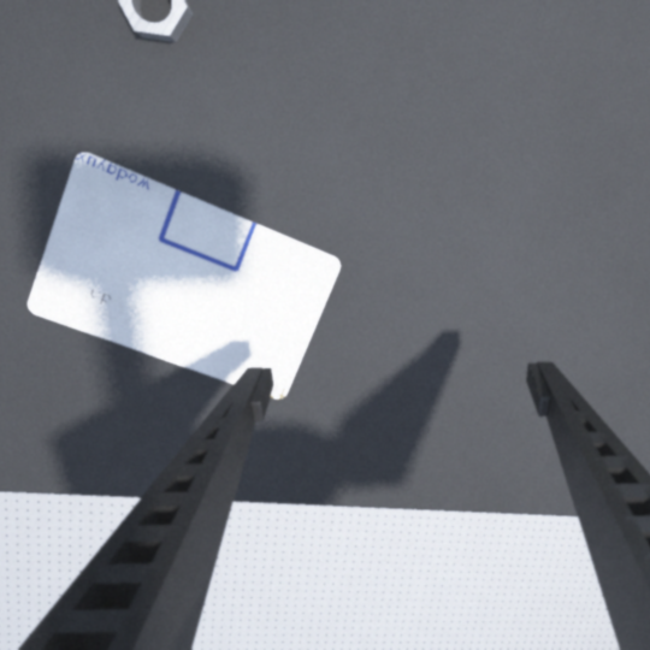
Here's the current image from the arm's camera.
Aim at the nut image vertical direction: up
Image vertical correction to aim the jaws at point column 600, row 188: up
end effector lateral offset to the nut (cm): 6.6 left
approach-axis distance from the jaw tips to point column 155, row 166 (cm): 5.3
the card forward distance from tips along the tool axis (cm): 4.3
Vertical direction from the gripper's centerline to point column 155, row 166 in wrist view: up
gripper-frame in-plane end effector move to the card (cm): 7.2 left / 0.9 up
